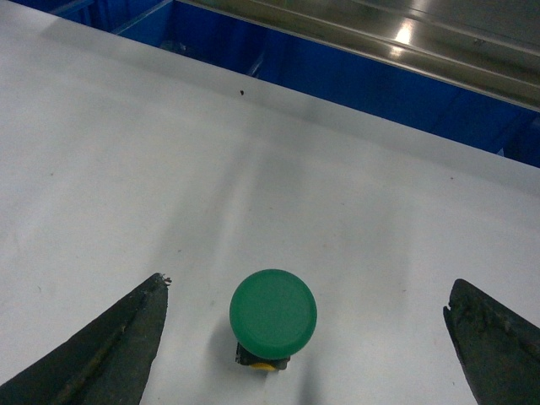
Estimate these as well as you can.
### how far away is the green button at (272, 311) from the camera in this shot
roughly 14.4 cm

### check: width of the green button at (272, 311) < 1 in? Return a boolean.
false

